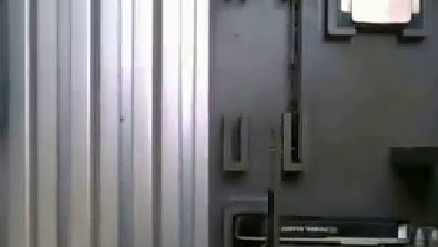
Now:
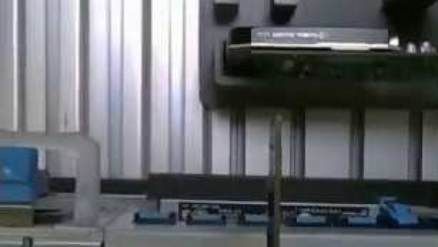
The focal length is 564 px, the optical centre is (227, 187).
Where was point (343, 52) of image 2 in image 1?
[351, 246]
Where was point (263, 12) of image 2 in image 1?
[272, 173]
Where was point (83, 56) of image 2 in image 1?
[94, 209]
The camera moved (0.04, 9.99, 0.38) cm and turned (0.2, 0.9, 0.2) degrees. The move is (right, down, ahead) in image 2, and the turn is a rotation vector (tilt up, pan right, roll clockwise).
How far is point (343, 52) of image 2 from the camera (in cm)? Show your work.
In image 1: (351, 246)
Lens distortion: small
Without the rotation = (351, 246) rotated by (-0.2, -0.9, -0.2) degrees = (342, 247)
Disparity in y = 247 - 52 = 195 px
Pixels from centre = 247 - 187 = 60 px
Depth = (focal length · move down - pixels from centre · move ahead) / disparity = (564 · 9.99 - 60 · 0.38) / 195 = (5634.36 - 22.8) / 195 = 5611.56 / 195 = 28.8 cm
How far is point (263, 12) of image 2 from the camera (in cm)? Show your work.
In image 1: (272, 173)
Lens distortion: small
Without the rotation = (272, 173) rotated by (-0.2, -0.9, -0.2) degrees = (263, 175)
Disparity in y = 175 - 12 = 163 px
Pixels from centre = 175 - 187 = -12 px
Depth = (focal length · move down - pixels from centre · move ahead) / disparity = (564 · 9.99 - (-12) · 0.38) / 163 = (5634.36 - (-4.56)) / 163 = 5638.92 / 163 = 34.6 cm
